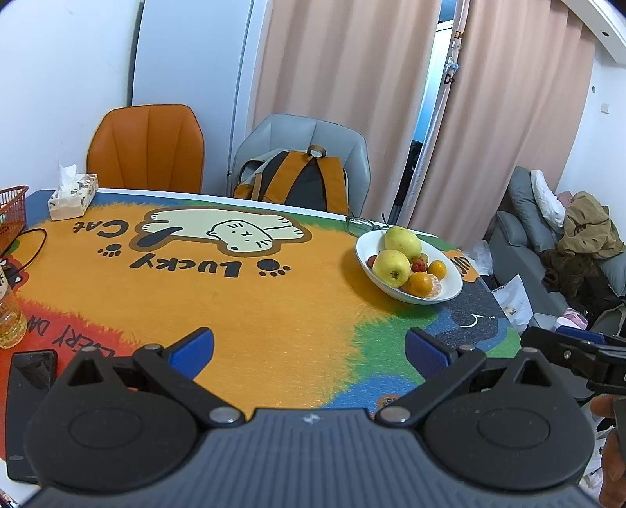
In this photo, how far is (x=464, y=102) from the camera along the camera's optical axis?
1407mm

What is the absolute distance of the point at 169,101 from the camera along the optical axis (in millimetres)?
970

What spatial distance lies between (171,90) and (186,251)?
0.918m

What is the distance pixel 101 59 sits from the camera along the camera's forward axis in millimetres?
660

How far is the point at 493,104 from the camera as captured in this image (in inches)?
55.30

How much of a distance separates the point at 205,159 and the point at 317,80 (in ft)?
2.566

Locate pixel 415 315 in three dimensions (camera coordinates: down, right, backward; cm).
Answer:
(8.7, 16.7, -43.7)

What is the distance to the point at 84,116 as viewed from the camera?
697mm

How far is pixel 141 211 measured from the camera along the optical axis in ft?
1.748

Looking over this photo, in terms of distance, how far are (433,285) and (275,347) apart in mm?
278

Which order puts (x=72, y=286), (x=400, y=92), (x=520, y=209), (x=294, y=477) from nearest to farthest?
1. (x=294, y=477)
2. (x=72, y=286)
3. (x=400, y=92)
4. (x=520, y=209)

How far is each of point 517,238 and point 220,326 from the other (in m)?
2.127

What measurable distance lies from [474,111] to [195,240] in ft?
5.906

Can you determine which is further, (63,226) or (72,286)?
(63,226)

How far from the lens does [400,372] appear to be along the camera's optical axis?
0.339 meters

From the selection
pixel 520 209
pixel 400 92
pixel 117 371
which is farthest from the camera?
pixel 520 209

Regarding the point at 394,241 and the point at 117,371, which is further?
the point at 394,241

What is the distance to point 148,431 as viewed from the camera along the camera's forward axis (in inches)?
1.89

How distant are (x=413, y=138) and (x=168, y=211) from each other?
1636 mm

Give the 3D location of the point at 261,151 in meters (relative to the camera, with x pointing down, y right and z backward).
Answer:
(-0.375, -0.168, -0.944)

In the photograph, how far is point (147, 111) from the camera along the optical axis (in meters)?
0.920

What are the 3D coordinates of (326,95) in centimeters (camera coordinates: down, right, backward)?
(-92.3, 9.1, -143.3)

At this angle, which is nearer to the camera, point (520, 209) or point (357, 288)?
point (357, 288)
